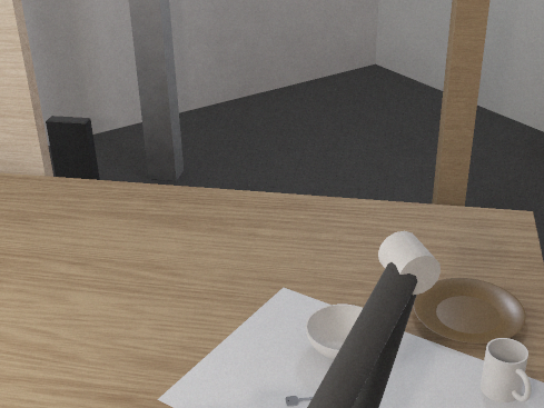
Input: What distance separates the spot at 161,365 from the camera?
[A] 1.40 meters
[B] 0.93 meters
[C] 0.62 meters
Output: A
Input: What distance separates the plate at 470,310 from the camera?
[A] 0.78 meters
[B] 1.52 meters
Output: B
Input: What distance separates the mug at 505,375 from the camera?
[A] 1.85 meters
[B] 1.27 meters
[C] 0.87 meters
Output: B
